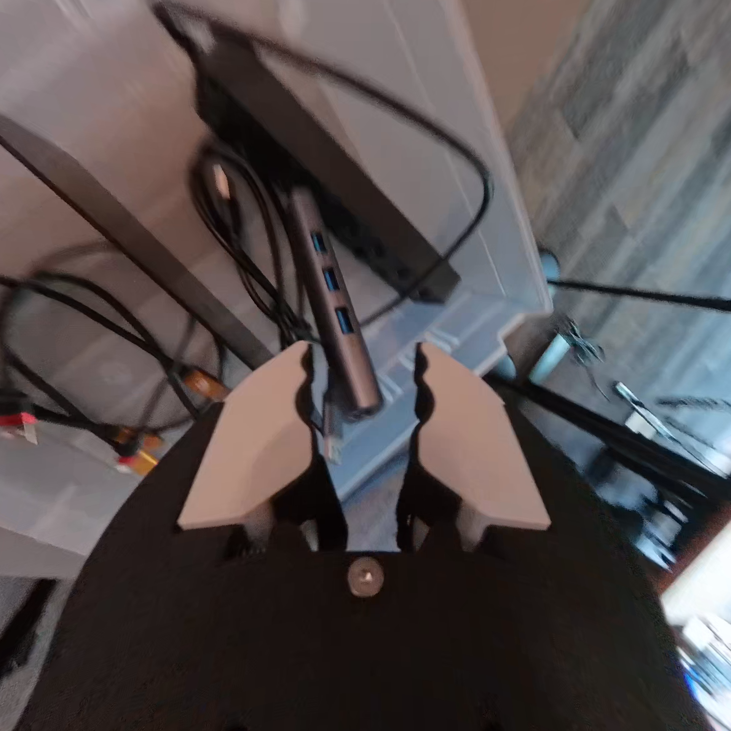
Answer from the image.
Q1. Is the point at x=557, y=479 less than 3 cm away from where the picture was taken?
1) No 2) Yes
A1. 1) No

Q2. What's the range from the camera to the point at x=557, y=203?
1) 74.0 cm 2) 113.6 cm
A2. 2) 113.6 cm

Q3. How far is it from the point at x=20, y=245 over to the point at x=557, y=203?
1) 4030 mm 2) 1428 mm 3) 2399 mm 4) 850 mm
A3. 2) 1428 mm

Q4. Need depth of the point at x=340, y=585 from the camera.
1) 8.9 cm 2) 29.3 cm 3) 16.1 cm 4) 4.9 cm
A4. 4) 4.9 cm

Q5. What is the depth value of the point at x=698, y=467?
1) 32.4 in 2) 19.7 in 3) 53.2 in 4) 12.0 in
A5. 1) 32.4 in

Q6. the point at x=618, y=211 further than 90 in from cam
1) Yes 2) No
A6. 2) No

